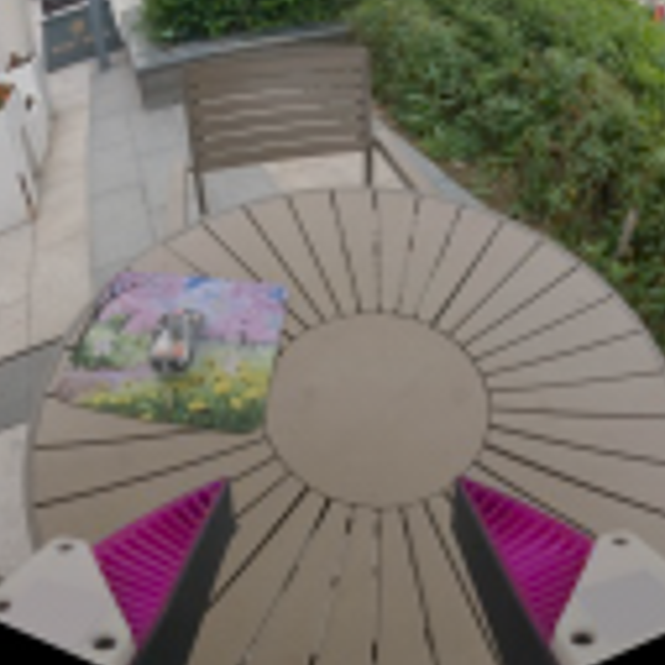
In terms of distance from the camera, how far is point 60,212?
202.1 cm

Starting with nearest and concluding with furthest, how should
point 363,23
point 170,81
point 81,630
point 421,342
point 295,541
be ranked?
point 81,630
point 295,541
point 421,342
point 363,23
point 170,81

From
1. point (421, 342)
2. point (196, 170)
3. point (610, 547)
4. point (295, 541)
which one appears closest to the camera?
point (610, 547)

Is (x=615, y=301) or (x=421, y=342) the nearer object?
(x=421, y=342)

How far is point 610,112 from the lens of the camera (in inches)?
61.54

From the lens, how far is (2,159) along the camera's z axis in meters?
1.707

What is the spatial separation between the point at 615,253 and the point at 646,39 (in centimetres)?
186.6

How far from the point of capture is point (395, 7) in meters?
2.267

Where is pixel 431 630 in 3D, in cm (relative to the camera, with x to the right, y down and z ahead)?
(8.8, 27.3, 34.5)

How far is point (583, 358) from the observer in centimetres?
54.1

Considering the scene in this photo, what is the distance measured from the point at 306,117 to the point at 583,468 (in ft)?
3.463

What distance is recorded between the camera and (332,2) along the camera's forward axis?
2.960 metres

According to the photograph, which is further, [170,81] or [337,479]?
[170,81]

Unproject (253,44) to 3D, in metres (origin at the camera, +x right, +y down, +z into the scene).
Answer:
(-0.576, -2.036, 2.761)

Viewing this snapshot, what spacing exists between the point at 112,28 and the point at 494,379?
5346mm

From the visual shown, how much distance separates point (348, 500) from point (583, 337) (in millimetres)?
387

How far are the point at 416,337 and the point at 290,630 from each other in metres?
0.367

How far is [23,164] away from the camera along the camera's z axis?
1.891 m

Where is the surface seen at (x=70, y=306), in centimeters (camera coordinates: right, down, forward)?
(-104.9, -9.4, 162.0)

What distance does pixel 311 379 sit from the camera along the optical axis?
0.521 meters

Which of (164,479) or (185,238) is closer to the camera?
(164,479)

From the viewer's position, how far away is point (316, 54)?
1046 mm

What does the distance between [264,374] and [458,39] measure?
257.2 cm
